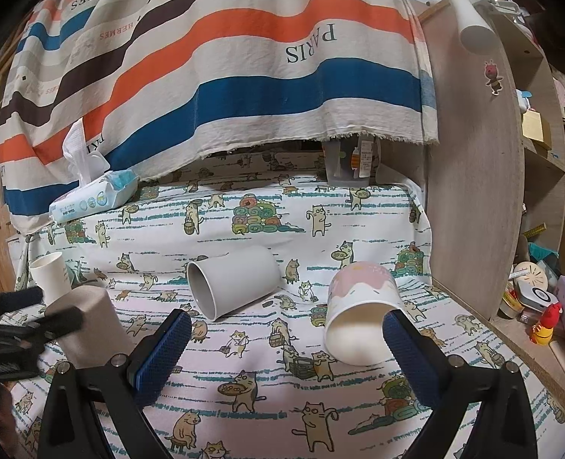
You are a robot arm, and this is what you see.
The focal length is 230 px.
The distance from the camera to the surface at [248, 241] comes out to 35.8 cm.
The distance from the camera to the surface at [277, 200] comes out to 35.5 cm.
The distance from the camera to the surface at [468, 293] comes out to 25.3 cm.
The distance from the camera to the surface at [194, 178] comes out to 48.4 cm.
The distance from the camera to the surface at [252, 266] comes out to 30.0 cm.
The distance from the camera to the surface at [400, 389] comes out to 15.5 cm.
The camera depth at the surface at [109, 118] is 34.3 cm.
